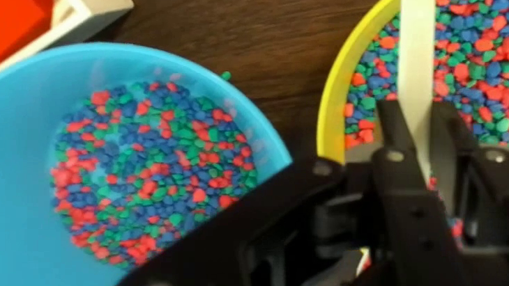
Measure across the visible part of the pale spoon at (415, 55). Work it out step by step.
Actual span ≈ 1.1 cm
Opposite edges: (398, 55), (433, 56)
Span in the image = √((433 - 398)² + (56 - 55)²) = 35 px
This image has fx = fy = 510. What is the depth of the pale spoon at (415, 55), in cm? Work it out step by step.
Depth = focal length × actual span / span in the image = 510 × 1.1 / 35 = 16.0 cm
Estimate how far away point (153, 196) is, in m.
0.296
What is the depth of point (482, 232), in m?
0.122
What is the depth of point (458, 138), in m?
0.140
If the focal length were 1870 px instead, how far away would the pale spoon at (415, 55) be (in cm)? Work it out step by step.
Depth = focal length × actual span / span in the image = 1870 × 1.1 / 35 = 58.8 cm
